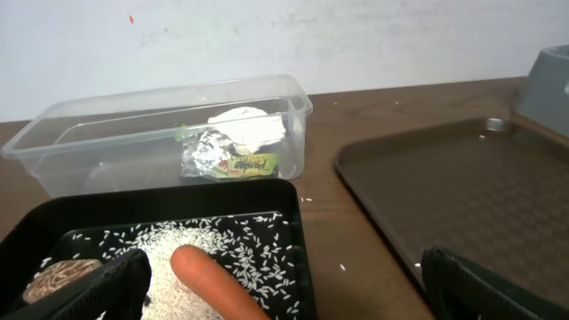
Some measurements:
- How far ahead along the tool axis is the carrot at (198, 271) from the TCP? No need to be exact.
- Roughly 10 centimeters
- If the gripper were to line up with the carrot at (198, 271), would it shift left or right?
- Left
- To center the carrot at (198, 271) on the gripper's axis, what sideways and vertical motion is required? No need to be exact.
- Left by 7 centimeters; down by 11 centimeters
